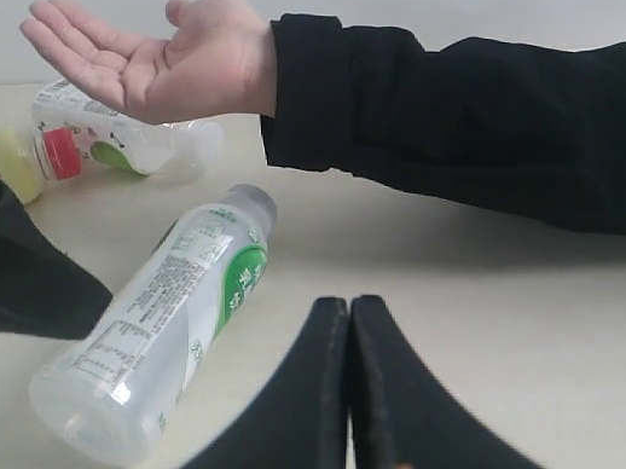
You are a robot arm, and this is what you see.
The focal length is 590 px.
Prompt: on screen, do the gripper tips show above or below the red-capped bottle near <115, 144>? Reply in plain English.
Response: The gripper tips appear below the red-capped bottle near <115, 144> in the picture.

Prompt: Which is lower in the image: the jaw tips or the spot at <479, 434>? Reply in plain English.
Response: The spot at <479, 434> is lower in the image.

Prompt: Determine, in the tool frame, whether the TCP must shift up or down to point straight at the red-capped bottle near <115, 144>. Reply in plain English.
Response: In the end effector's frame, pointing straight at the red-capped bottle near <115, 144> requires the gripper to move down.

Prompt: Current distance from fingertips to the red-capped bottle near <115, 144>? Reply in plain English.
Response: The straight-line distance between the gripper tips and the red-capped bottle near <115, 144> is 38 centimeters.

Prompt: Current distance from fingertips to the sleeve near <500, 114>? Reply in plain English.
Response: The straight-line distance between the gripper tips and the sleeve near <500, 114> is 21 centimeters.

